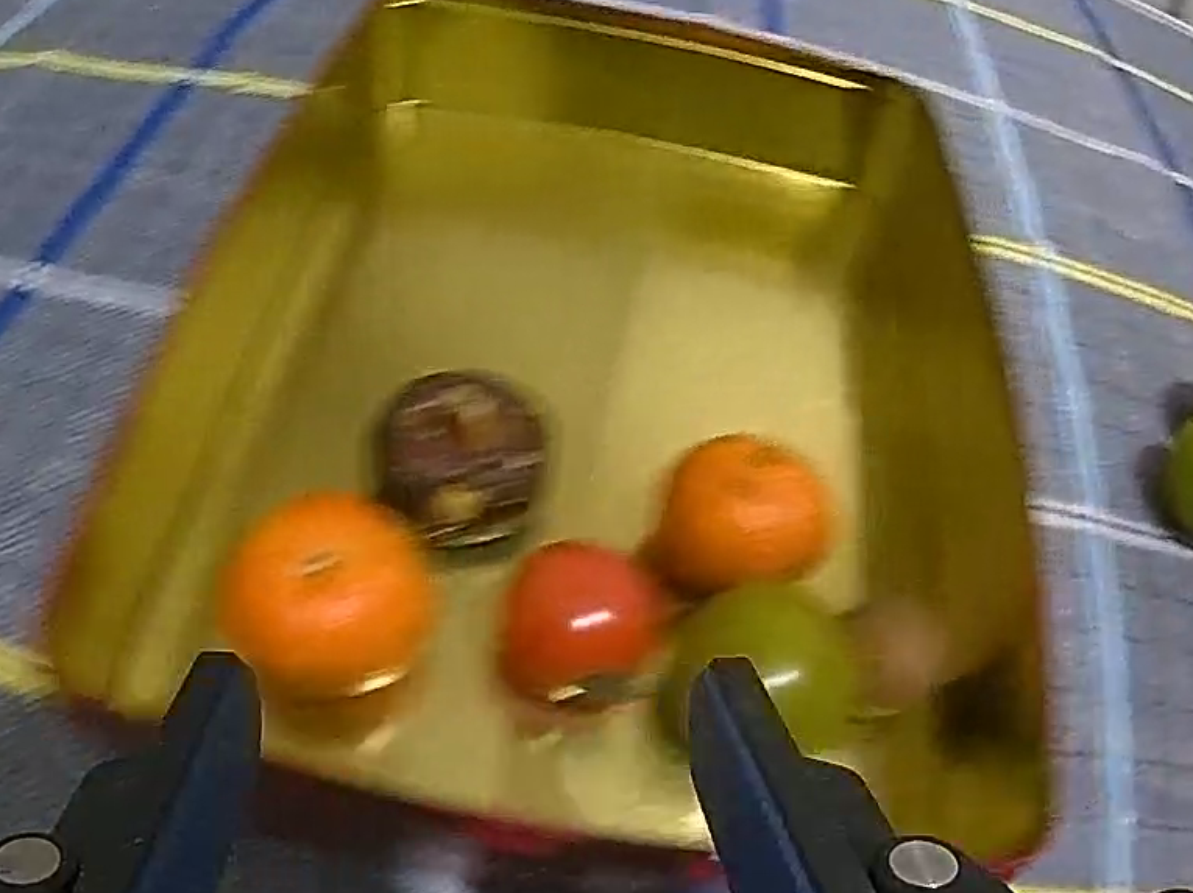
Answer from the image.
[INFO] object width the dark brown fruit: 0.04 meters
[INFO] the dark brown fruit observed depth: 0.20 meters
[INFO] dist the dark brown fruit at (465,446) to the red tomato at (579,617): 0.05 meters
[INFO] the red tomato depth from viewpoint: 0.18 meters
